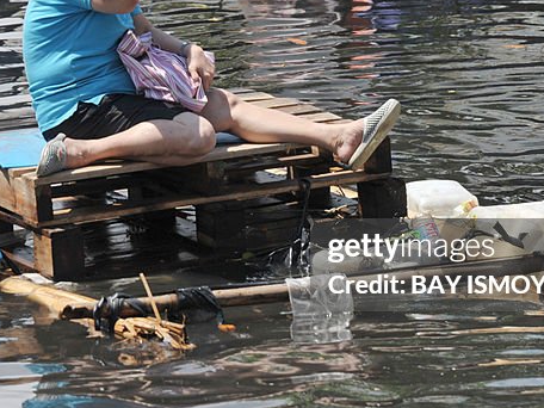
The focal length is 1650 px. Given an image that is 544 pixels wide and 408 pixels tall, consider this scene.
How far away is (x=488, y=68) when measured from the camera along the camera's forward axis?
9.74 m

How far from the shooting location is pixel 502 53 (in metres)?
10.2

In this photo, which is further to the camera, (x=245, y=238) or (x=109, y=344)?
(x=245, y=238)

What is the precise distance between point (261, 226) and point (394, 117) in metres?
0.71

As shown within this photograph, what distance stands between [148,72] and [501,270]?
1568 mm

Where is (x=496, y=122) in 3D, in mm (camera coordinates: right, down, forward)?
(1150, -419, 8478)

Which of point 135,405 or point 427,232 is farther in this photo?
point 427,232

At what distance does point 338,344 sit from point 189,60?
160 cm

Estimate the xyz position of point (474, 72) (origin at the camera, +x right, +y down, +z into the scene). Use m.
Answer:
(1.18, -0.77, 9.64)

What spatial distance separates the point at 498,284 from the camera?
19.3 ft

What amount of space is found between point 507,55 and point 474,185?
9.79ft

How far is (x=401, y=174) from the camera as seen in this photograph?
7481mm

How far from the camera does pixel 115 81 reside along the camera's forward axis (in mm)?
6385

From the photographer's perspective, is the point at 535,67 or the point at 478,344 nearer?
the point at 478,344

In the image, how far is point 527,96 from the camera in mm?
9070

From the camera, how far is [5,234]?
6.63 meters

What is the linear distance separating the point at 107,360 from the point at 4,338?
0.44 metres

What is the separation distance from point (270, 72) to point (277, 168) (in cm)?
309

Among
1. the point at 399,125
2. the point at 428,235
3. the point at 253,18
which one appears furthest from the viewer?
the point at 253,18

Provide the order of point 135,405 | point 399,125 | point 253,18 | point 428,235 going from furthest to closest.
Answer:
point 253,18 > point 399,125 > point 428,235 > point 135,405

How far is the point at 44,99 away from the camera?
6.41m

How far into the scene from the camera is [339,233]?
639 cm

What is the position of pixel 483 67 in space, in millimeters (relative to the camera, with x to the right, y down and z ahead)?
(1250, -808, 9766)
